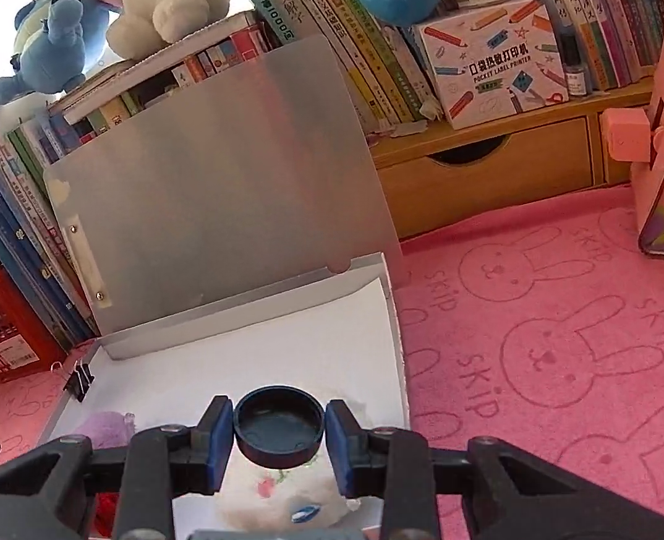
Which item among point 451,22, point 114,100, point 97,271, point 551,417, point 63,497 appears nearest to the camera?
point 63,497

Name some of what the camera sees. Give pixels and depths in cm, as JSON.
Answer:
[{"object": "white fluffy toy", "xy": [284, 501], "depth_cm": 19.4}, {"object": "black cap", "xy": [279, 425], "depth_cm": 14.0}]

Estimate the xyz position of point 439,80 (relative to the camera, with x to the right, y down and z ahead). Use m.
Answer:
(0.094, -0.161, 0.362)

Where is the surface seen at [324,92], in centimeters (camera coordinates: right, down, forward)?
(-0.3, -14.2, 35.0)

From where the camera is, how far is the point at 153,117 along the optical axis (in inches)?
14.91

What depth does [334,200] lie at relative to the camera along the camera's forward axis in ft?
1.241

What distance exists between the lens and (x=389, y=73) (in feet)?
1.361

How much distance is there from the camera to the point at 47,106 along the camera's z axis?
39.2 centimetres

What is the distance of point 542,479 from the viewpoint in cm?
7.3

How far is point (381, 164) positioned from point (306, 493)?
286 mm

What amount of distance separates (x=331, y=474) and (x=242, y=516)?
51 millimetres

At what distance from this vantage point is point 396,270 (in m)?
0.380

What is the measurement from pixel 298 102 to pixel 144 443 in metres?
0.325

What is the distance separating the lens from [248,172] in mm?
389

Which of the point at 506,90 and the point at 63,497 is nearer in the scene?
the point at 63,497

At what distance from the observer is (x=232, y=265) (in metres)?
0.417

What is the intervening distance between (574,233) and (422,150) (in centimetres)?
15.1

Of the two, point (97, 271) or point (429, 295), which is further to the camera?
point (97, 271)
